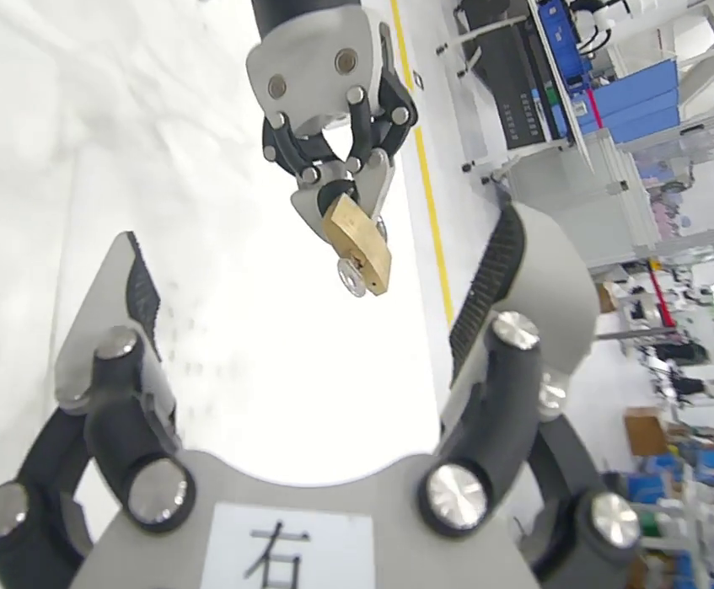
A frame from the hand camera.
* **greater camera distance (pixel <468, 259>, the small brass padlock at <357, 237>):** Pixel <468, 259>
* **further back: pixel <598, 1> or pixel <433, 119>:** Pixel <598, 1>
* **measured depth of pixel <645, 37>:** 5.77 meters
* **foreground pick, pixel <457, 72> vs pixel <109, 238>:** Pixel <109, 238>
